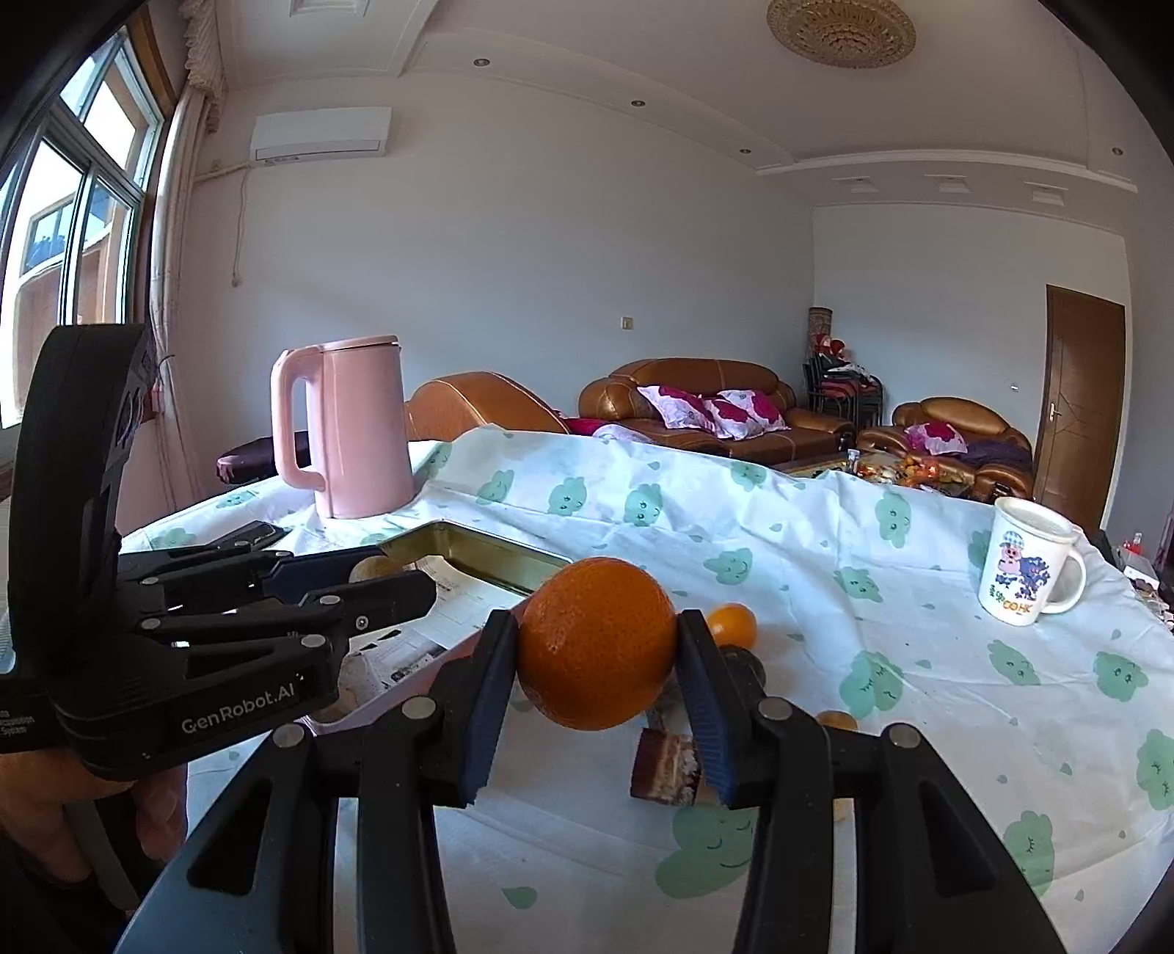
* **the orange grip opening (millimeters):** 39
* **depth of the orange (millimeters):** 101
